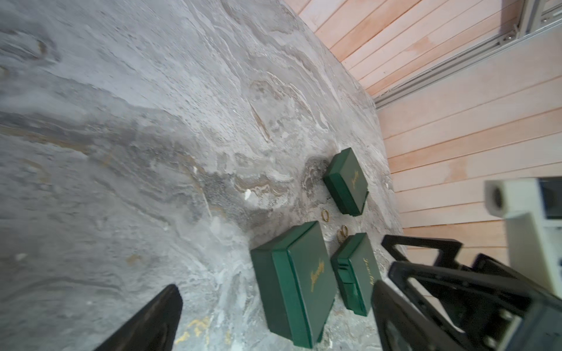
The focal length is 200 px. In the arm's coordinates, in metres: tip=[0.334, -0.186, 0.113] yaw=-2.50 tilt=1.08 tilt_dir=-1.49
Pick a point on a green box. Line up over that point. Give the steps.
Green box: pixel (295, 277)
Where the gripper would land: (191, 280)
Error right in the picture ~ 0.074 m
Error up in the picture ~ 0.000 m
Picture right, in the arm's axes = (cos(yaw), sin(yaw)) = (cos(-2.50), sin(-2.50)) = (-0.801, -0.598)
Picture up, in the arm's axes = (-sin(yaw), cos(yaw)) = (0.598, -0.801)
Move = error right * picture right + error up * picture up = 0.074 * (-0.801, -0.598) + 0.000 * (0.598, -0.801) = (-0.059, -0.044) m
Goal = tip + move = (0.334, -0.186) + (-0.059, -0.044) = (0.275, -0.230) m
Distance to move = sqrt((-0.059)**2 + (-0.044)**2) = 0.074 m
Lined up before the move (within 0.02 m)? 0.074 >= 0.02, so no
